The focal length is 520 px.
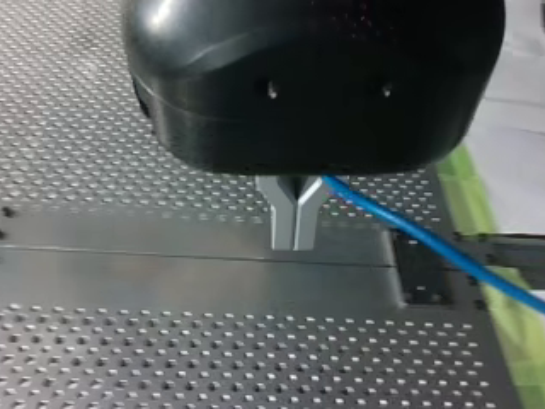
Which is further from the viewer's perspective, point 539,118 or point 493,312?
point 539,118

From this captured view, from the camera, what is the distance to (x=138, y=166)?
613mm

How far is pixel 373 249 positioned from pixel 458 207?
0.137 metres

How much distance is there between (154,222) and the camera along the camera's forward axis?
56.0 centimetres

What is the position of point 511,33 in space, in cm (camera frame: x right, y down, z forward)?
(43.5, -31.1, 97.3)

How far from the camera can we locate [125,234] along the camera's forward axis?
0.544 meters

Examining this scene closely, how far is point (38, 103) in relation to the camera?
0.664 metres

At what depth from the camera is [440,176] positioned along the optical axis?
66.6 centimetres

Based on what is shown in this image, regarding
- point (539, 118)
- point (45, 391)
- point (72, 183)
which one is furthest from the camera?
point (539, 118)

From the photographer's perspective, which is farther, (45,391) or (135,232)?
(135,232)

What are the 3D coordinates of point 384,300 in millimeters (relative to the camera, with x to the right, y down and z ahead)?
(114, 98, 530)

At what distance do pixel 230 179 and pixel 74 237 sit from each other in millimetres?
190

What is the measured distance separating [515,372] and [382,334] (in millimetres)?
127

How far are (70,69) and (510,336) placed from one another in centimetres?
63.8

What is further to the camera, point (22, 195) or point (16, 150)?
point (16, 150)

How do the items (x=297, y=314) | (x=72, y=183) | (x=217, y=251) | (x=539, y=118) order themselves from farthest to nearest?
(x=539, y=118) > (x=72, y=183) > (x=217, y=251) > (x=297, y=314)

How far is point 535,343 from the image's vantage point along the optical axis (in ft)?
1.708

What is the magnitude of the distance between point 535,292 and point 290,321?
0.887 feet

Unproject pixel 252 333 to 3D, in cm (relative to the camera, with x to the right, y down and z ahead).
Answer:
(-1.9, 12.2, 48.6)

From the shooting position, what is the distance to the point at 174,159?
62.9 cm

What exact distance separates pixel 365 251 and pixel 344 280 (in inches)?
1.88

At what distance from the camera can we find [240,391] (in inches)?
17.64

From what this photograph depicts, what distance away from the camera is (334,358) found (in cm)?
48.2
